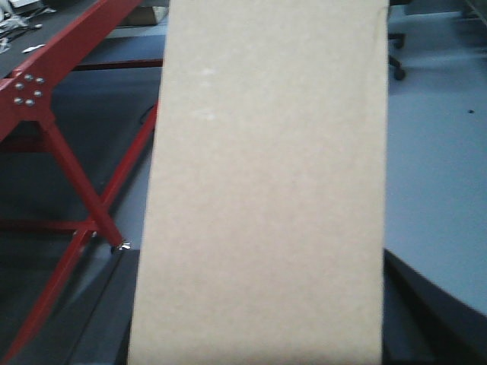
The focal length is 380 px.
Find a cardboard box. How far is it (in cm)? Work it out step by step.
Location: (266, 191)
Edges: (149, 179), (385, 185)
Size in the image = sqrt((385 - 149)^2 + (185 - 179)^2) = 236 px
True size: about 5.0 cm
Depth = focal length * true size / size in the image = 380 * 5.0 / 236 = 8.1 cm
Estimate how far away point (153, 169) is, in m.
0.082
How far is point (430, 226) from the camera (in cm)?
114.4
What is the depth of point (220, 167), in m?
0.082
